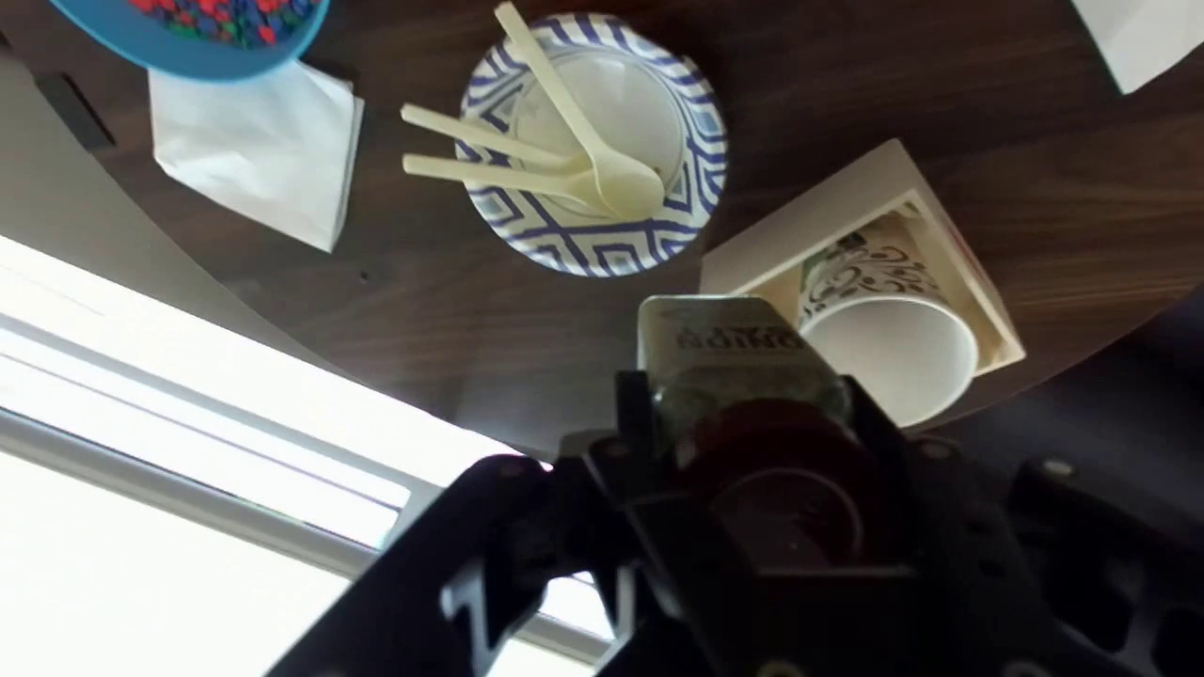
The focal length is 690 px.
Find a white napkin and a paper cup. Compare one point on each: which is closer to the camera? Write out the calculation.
White napkin: pixel (257, 137), depth ≈ 43.6 cm
Paper cup: pixel (879, 322), depth ≈ 34.0 cm
Depths: 34.0 < 43.6
Closer to the camera: paper cup
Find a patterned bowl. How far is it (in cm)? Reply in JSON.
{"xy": [641, 90], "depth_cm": 37.2}
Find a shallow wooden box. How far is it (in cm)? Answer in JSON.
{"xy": [879, 189], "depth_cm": 35.2}
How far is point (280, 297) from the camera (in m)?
0.526
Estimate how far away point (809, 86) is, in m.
0.367
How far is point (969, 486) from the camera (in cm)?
11.2
